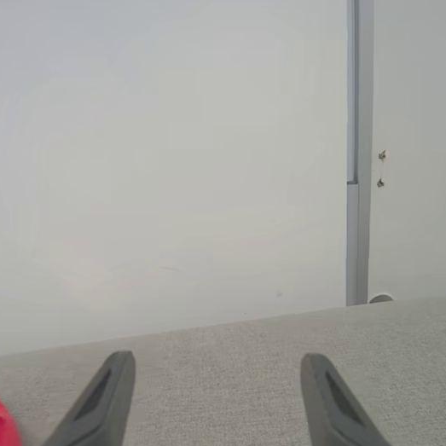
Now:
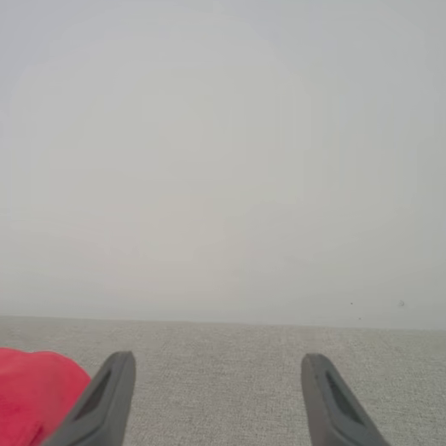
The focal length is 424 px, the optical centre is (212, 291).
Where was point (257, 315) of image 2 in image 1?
[151, 325]
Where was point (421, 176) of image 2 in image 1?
[271, 177]
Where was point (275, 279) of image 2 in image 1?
[161, 289]
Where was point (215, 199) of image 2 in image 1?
[88, 221]
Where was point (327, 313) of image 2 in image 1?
[214, 313]
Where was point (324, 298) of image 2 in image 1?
[209, 300]
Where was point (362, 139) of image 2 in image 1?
[212, 150]
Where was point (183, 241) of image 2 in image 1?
[65, 267]
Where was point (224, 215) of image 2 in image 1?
[100, 236]
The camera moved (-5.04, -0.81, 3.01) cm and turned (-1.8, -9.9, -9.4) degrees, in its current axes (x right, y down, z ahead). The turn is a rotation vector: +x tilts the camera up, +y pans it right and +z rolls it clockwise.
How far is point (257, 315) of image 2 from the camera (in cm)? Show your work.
In image 1: (151, 325)
Lens distortion: small
With the camera's turn undone = (151, 325) rotated by (1.8, 9.9, 9.4) degrees = (221, 307)
Disparity in x = 221 - 257 = -36 px
Pixels from centre = 221 - 212 = 9 px
Depth = (focal length * move right - pixels from centre * move ahead) / disparity = (424 * (-5.04) - 9 * 3.01) / (-36) = (-2136.96 - 27.09) / (-36) = -2164.05 / (-36) = 60.1 cm
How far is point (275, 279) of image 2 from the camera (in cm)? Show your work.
In image 1: (161, 289)
Lens distortion: small
With the camera's turn undone = (161, 289) rotated by (1.8, 9.9, 9.4) degrees = (236, 273)
Disparity in x = 236 - 275 = -39 px
Pixels from centre = 236 - 212 = 24 px
Depth = (focal length * move right - pixels from centre * move ahead) / disparity = (424 * (-5.04) - 24 * 3.01) / (-39) = (-2136.96 - 72.24) / (-39) = -2209.2 / (-39) = 56.6 cm
